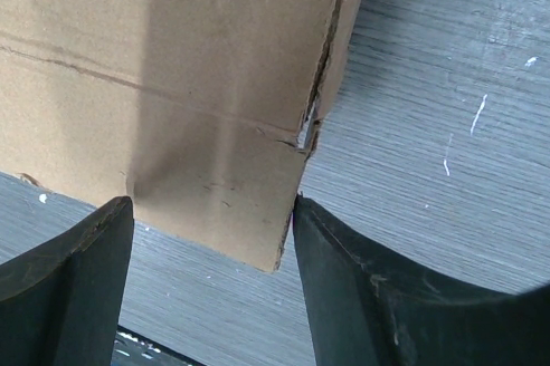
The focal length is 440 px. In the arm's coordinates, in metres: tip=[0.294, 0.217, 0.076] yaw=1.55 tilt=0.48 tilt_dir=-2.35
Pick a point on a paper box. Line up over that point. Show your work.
Paper box: at (110, 1)
Going straight down, the gripper lands at: (209, 202)
Error right in the image ≈ -0.028 m
Error up in the image ≈ 0.064 m
Image right, in the arm's axes = (cos(yaw), sin(yaw)) = (cos(1.55), sin(1.55)) = (0.021, 1.000)
Image up, in the arm's axes = (-sin(yaw), cos(yaw)) = (-1.000, 0.021)
Move = error right * image right + error up * image up = -0.028 * (0.021, 1.000) + 0.064 * (-1.000, 0.021) = (-0.065, -0.027) m
Target = tip + move = (0.294, 0.217) + (-0.065, -0.027) = (0.229, 0.190) m
Length of the move = sqrt((-0.065)^2 + (-0.027)^2) = 0.070 m
Lined up before moving (within 0.02 m)? 0.070 >= 0.02, so no
